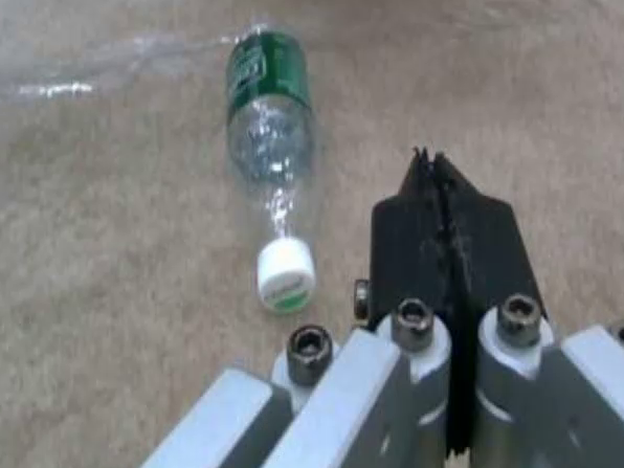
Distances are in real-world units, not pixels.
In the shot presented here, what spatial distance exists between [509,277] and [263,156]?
0.793ft

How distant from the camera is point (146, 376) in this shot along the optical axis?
11.82 inches

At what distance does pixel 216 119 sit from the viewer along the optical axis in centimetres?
41.7

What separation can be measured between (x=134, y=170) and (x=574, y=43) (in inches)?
17.25

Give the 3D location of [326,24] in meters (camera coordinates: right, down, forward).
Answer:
(0.015, -0.155, 0.498)

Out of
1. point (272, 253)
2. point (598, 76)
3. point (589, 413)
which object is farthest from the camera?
point (598, 76)

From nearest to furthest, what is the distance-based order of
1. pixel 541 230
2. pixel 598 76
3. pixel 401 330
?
pixel 401 330
pixel 541 230
pixel 598 76

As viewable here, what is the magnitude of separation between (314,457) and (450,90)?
422 millimetres

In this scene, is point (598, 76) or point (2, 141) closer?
point (2, 141)

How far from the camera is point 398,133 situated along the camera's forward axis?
41.5cm

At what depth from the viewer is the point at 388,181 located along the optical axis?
0.384m

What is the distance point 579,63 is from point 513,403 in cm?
48.9

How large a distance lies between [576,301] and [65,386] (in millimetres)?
311

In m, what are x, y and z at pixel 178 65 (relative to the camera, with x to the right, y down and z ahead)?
(-0.113, -0.110, 0.454)

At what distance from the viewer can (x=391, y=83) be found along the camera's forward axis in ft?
1.482

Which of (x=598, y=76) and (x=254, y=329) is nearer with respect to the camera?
(x=254, y=329)

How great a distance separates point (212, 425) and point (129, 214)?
1.018ft

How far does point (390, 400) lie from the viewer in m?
0.077

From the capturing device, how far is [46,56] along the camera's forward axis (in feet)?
1.489

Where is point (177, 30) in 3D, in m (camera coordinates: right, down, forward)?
(-0.121, -0.140, 0.481)

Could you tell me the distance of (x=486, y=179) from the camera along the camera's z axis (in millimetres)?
388

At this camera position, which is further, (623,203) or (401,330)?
(623,203)

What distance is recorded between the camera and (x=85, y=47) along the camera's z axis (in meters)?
0.461
